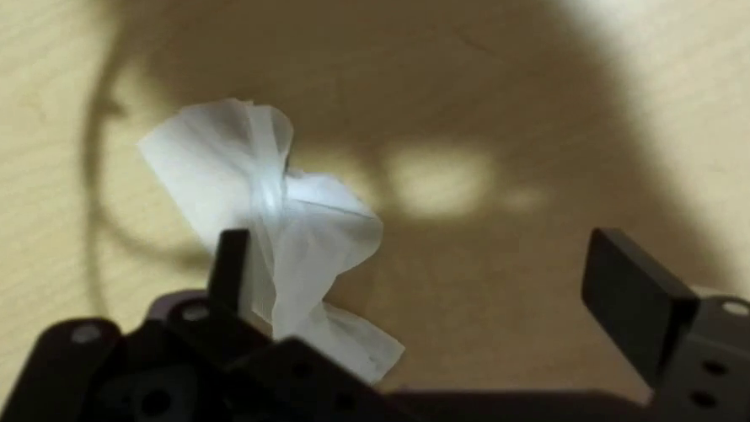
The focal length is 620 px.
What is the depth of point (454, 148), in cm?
28.4
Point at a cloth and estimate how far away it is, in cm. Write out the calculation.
Pixel: (316, 243)
Edges: (208, 102), (380, 380)
Apparent size = √((380 − 208)² + (380 − 102)²) = 327 px
True size ≈ 16.1 cm
Depth = focal length × true size ÷ apparent size = 620 × 16.1 ÷ 327 = 30.5 cm
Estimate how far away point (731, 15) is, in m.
0.257
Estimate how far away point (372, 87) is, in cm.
28.6
